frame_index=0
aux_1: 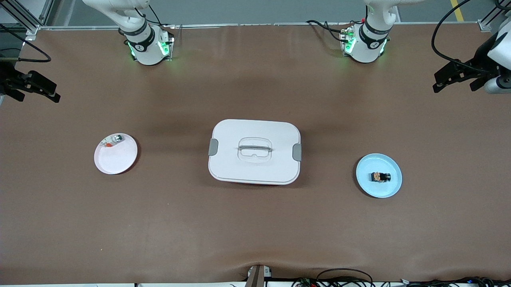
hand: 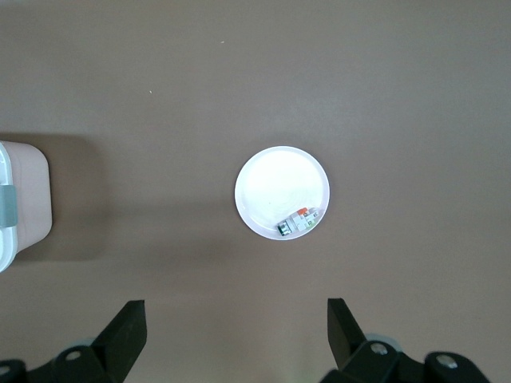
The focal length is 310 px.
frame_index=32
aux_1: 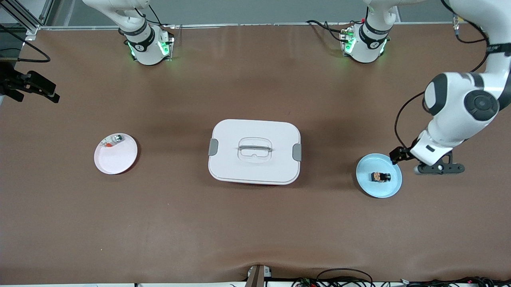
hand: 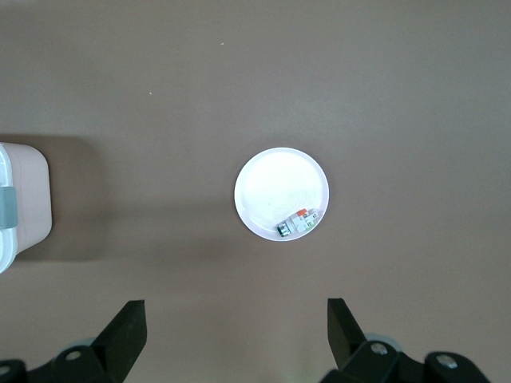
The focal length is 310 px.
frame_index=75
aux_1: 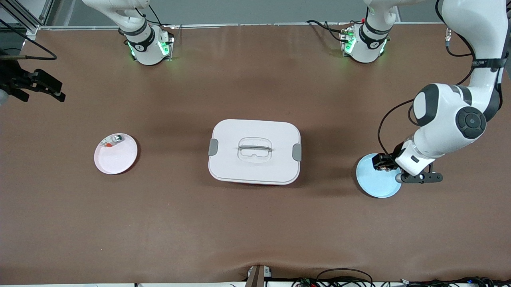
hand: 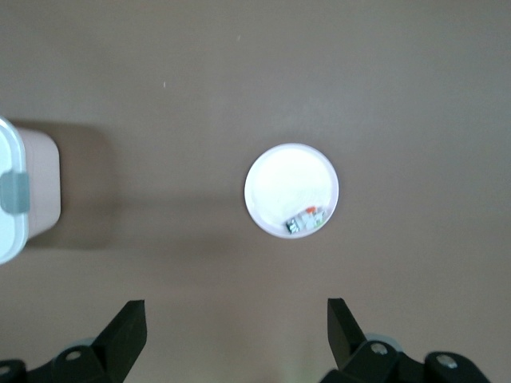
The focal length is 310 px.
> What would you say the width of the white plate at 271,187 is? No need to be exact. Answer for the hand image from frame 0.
Close to 187 millimetres.
